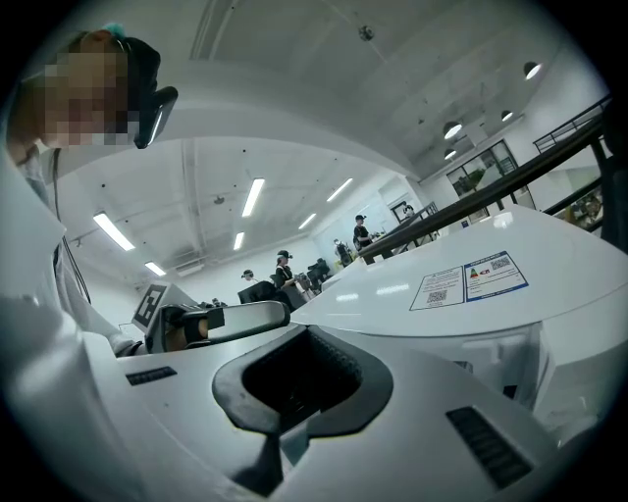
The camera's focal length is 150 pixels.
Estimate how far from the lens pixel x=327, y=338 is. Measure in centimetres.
8.4 centimetres.
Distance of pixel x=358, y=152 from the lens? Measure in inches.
The camera is 76.7 inches from pixel x=358, y=152.
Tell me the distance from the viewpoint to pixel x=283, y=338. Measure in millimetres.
The depth is 82 millimetres.
